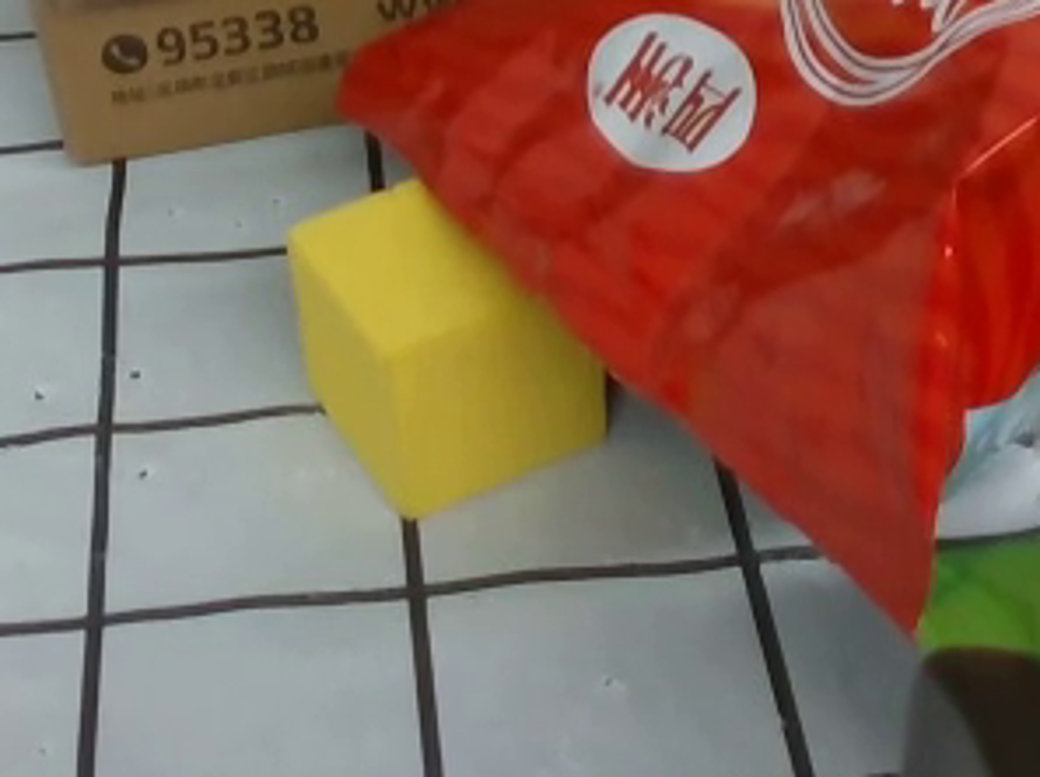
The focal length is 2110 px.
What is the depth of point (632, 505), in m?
0.328
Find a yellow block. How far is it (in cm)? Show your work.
Location: (439, 348)
Endpoints: (378, 192), (503, 485)
Apparent span = √((503 − 378)² + (485 − 192)²) = 319 px
Physical span ≈ 5.0 cm
Distance from the camera = focal length × physical span ÷ apparent span = 2110 × 5.0 ÷ 319 = 33.1 cm
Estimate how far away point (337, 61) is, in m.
0.398
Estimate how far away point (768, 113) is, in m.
0.263
